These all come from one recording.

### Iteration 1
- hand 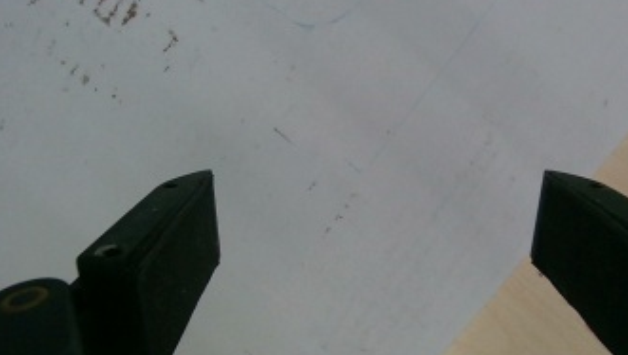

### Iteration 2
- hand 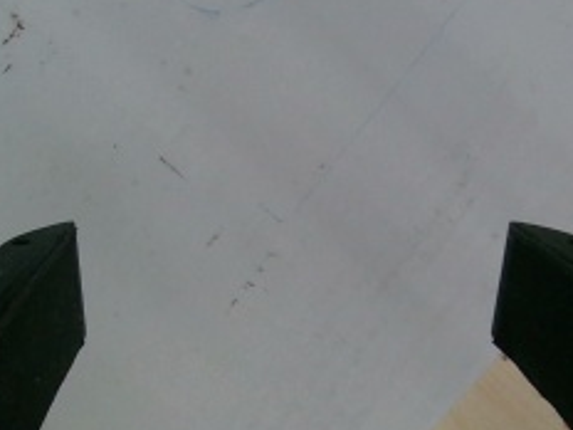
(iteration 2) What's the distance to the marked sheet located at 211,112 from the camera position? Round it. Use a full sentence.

Looking through the camera, the marked sheet located at 211,112 is about 10 inches away.

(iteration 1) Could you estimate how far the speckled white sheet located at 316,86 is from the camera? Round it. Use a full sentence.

The speckled white sheet located at 316,86 is at a depth of 11 inches.

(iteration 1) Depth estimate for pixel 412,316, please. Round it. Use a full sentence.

Seen from the camera, pixel 412,316 lies at a depth of 11 inches.

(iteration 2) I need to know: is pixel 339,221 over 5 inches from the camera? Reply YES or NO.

YES

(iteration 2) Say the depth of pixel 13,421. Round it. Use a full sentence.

From the lens, pixel 13,421 is about 3 inches away.

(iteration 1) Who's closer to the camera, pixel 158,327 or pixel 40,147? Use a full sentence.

The nearer to the camera, of pixel 158,327 and pixel 40,147, is pixel 158,327.

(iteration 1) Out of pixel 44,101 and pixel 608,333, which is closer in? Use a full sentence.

Measured from the camera, the closer of pixel 44,101 and pixel 608,333 is pixel 608,333.

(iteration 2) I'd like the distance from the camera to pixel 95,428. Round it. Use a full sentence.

Pixel 95,428 appears at a camera distance of 10 inches.

